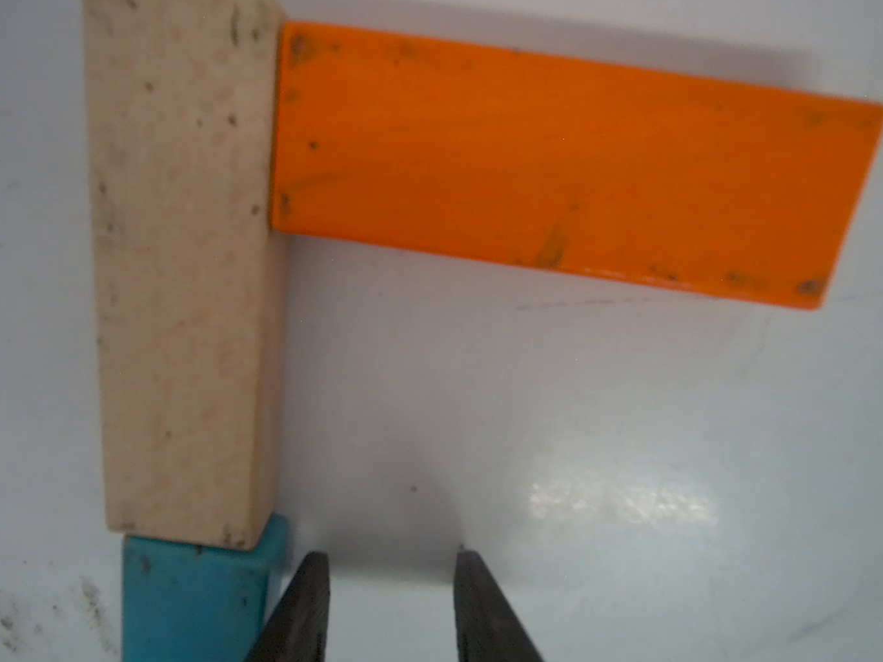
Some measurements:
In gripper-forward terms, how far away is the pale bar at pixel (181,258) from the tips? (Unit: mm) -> roughly 6mm
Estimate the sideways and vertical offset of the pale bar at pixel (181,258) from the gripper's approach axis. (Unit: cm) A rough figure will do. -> 3cm to the left; 7cm up
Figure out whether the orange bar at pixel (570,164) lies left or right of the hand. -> right
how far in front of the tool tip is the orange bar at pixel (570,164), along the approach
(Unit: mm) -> roughly 7mm
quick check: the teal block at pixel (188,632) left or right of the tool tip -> left
